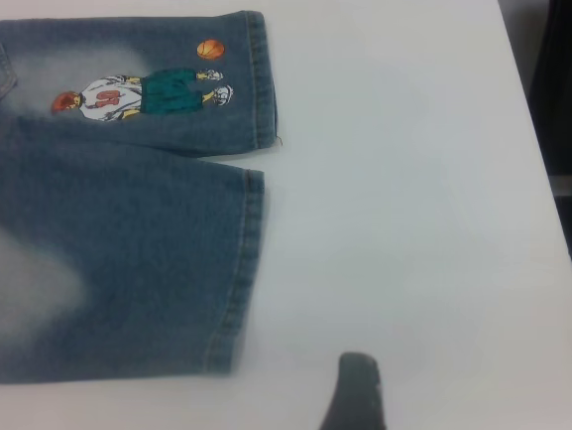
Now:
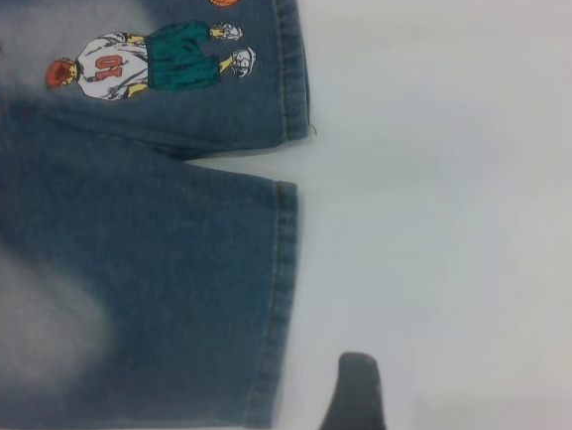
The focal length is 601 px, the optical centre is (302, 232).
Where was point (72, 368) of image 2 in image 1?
[44, 328]
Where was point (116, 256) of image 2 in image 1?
[97, 234]
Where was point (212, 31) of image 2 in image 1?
[198, 75]
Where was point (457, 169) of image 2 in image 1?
[401, 168]
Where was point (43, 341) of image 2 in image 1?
[19, 305]
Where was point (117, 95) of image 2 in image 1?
[113, 118]
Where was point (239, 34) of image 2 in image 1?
[220, 76]
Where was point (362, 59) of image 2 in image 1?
[321, 92]
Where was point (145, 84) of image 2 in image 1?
[137, 110]
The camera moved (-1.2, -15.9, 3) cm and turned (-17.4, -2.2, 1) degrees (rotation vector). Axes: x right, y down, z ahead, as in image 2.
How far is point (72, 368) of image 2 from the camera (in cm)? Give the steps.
Same point in image 1: (44, 328)
Lens distortion: small
With the camera's turn undone = (44, 328) rotated by (17.4, 2.2, -1) degrees = (72, 148)
Disparity in y = 148 - 368 = -220 px
Pixels from centre = 148 - 232 = -84 px
Depth = (focal length × move down - pixels from centre × move ahead) / disparity = (601 × (-15.9) - (-84) × 3) / (-220) = (-9555.9 - (-252)) / (-220) = -9303.9 / (-220) = 42.3 cm
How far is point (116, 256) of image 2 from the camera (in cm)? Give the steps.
Same point in image 1: (97, 234)
Lens distortion: small
With the camera's turn undone = (97, 234) rotated by (17.4, 2.2, -1) degrees = (112, 51)
Disparity in y = 51 - 256 = -205 px
Pixels from centre = 51 - 232 = -181 px
Depth = (focal length × move down - pixels from centre × move ahead) / disparity = (601 × (-15.9) - (-181) × 3) / (-205) = (-9555.9 - (-543)) / (-205) = -9012.9 / (-205) = 44.0 cm
